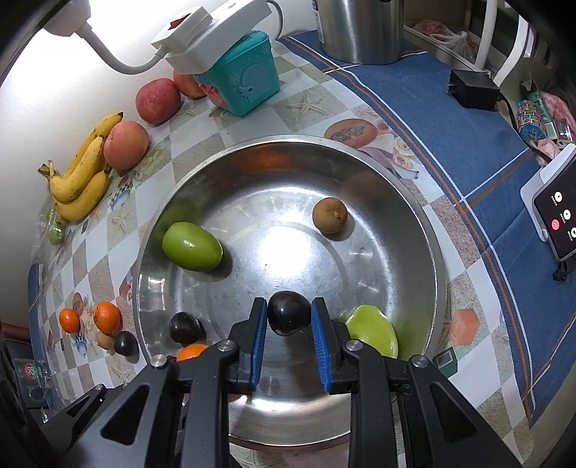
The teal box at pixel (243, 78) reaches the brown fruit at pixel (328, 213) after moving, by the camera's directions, 73mm right, 149mm down and 27mm back.
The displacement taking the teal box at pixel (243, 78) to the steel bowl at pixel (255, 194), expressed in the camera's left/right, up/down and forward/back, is 17mm right, 126mm down and 11mm forward.
